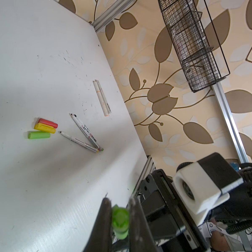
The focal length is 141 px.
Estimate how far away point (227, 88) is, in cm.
61.0
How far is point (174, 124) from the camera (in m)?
0.73
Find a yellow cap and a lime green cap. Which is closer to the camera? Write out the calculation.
Yellow cap: at (45, 128), depth ≈ 29.7 cm
Lime green cap: at (120, 220), depth ≈ 7.8 cm
Comparison: 7.8 < 29.7
Closer: lime green cap
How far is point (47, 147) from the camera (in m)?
0.30
